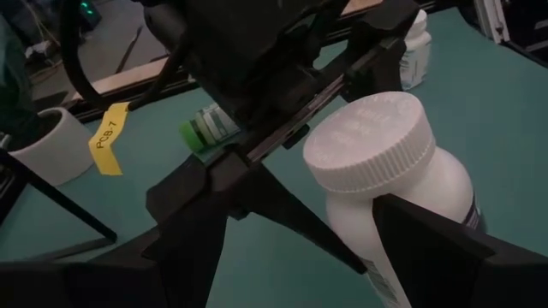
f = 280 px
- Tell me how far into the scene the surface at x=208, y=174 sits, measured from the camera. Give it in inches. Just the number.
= 5
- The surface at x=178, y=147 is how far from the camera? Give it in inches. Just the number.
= 16
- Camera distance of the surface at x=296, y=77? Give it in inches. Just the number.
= 6
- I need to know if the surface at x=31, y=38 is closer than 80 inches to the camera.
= no
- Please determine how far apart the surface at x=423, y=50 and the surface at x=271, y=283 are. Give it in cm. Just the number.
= 30
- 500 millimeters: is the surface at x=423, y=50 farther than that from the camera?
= no
